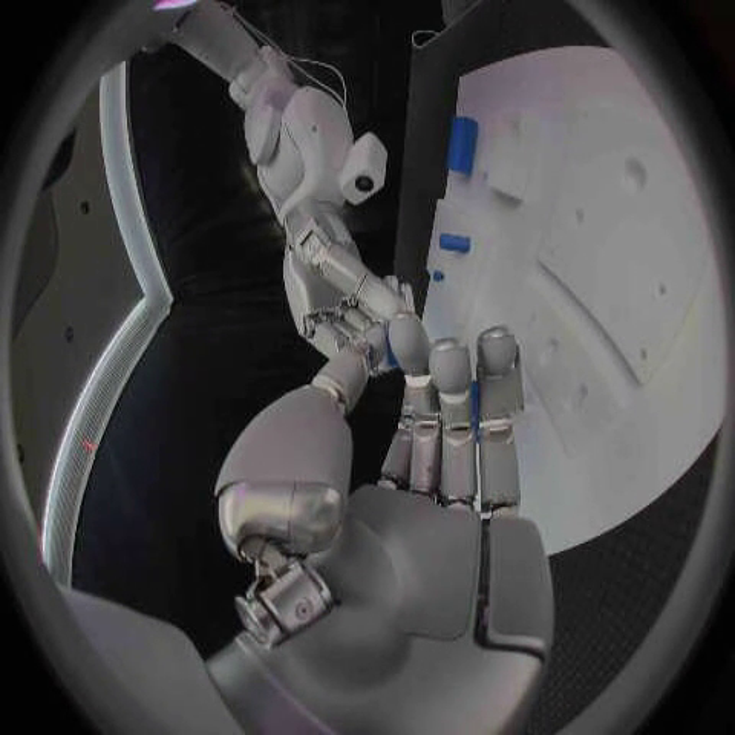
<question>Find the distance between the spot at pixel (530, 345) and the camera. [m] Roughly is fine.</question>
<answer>Around 0.15 meters.</answer>
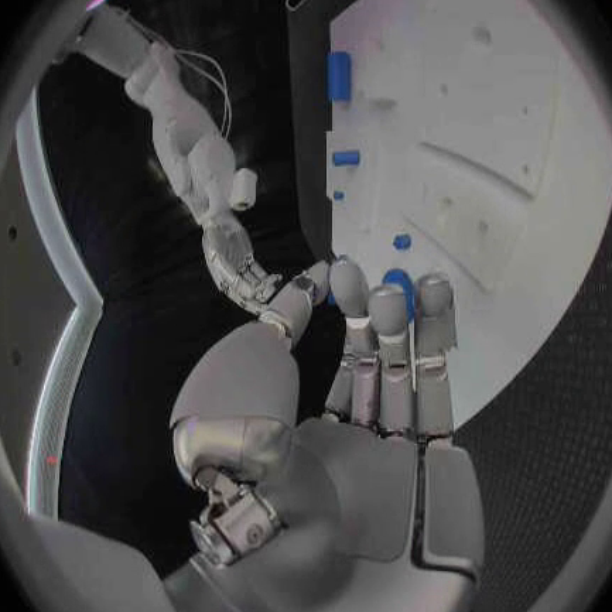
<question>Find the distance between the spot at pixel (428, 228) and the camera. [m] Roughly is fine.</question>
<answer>Around 0.15 meters.</answer>
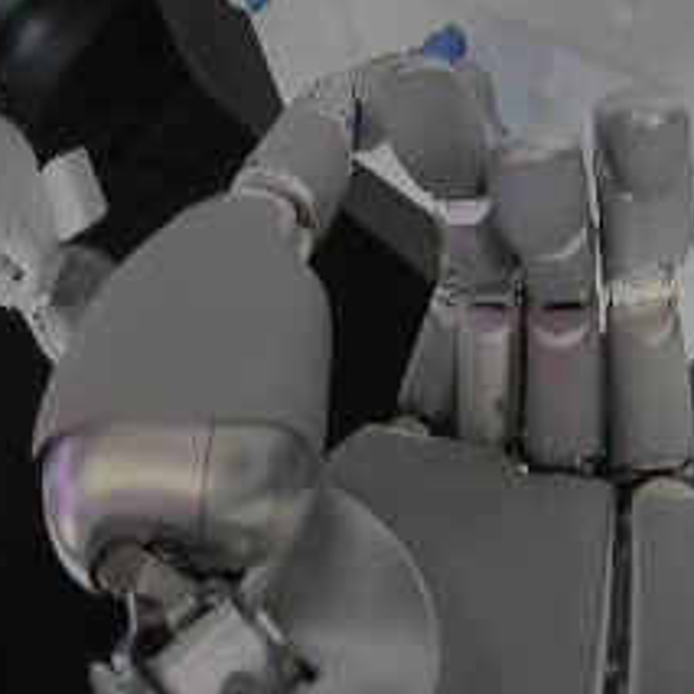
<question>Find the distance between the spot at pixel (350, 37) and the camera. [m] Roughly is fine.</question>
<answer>Around 0.23 meters.</answer>
